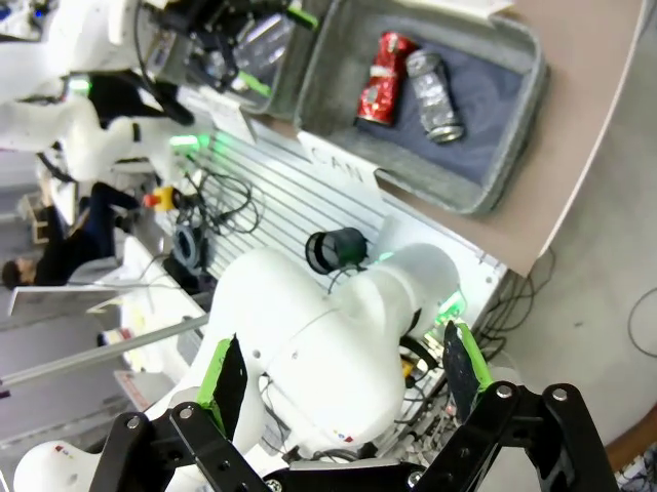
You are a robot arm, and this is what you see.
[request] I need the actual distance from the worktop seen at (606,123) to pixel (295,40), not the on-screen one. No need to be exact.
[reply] 44 cm.
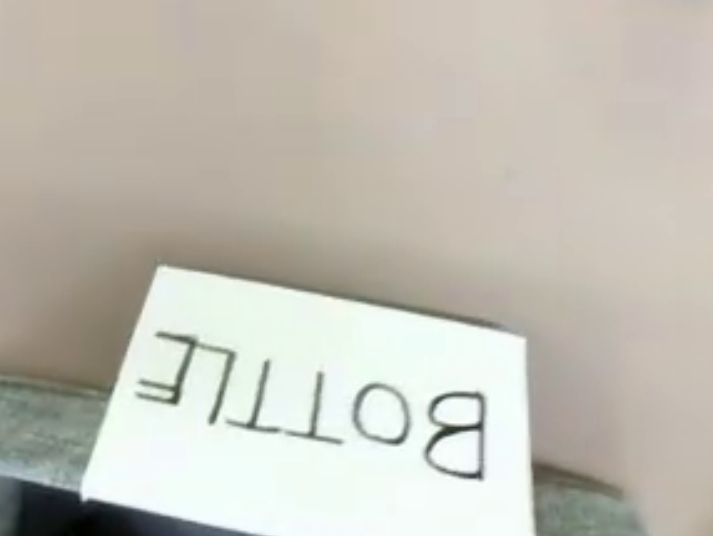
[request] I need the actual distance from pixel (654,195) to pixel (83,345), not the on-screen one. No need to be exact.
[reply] 22 cm.
